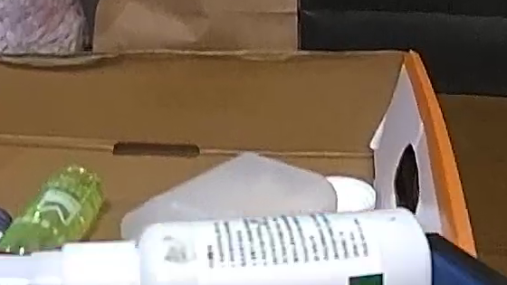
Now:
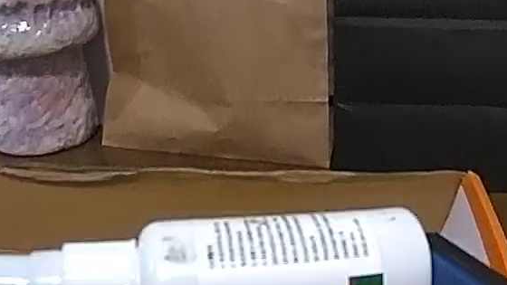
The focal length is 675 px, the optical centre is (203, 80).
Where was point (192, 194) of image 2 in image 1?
[167, 73]
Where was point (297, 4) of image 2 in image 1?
out of view
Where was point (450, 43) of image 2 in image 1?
out of view
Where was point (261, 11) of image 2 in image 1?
out of view
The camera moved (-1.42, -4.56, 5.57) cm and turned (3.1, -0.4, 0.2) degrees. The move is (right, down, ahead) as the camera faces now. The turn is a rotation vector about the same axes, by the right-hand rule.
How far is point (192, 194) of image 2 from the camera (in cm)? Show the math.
In image 1: (167, 73)
Lens distortion: small
With the camera's turn undone = (167, 73) rotated by (-3.1, 0.4, -0.2) degrees = (172, 110)
Disparity in y = 110 − 194 = -84 px
Pixels from centre = 110 − 80 = 30 px
Depth = (focal length × move down − pixels from centre × move ahead) ÷ disparity = (675 × (-4.56) − 30 × 5.57) ÷ (-84) = (-3078 − 167.1) ÷ (-84) = -3245.1 ÷ (-84) = 38.6 cm
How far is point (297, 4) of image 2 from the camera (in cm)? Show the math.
In image 1: out of view, so can't triangulate
Depth ≈ 53.2 cm
